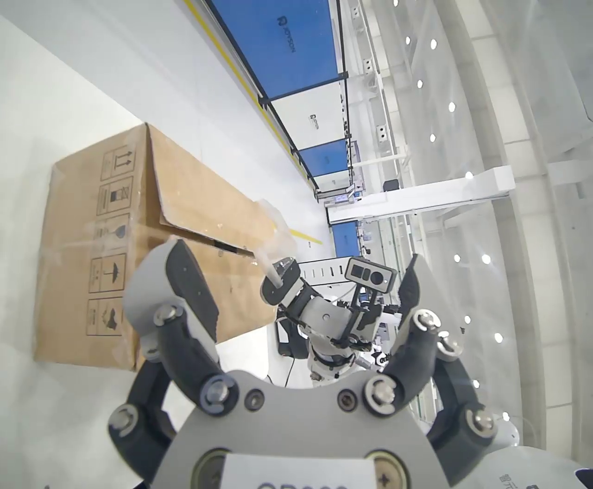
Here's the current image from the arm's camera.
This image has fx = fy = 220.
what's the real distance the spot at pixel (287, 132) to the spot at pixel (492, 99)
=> 5.66 meters
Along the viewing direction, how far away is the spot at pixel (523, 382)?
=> 5.12 meters
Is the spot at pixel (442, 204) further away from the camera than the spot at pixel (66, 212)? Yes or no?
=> Yes
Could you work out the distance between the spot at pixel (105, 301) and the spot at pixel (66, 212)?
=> 0.13 meters
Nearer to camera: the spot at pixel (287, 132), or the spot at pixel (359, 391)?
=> The spot at pixel (359, 391)
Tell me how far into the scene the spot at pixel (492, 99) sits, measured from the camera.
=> 5.17 meters
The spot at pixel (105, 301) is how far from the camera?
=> 0.19 meters
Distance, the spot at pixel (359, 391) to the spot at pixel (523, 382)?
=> 8.37 meters
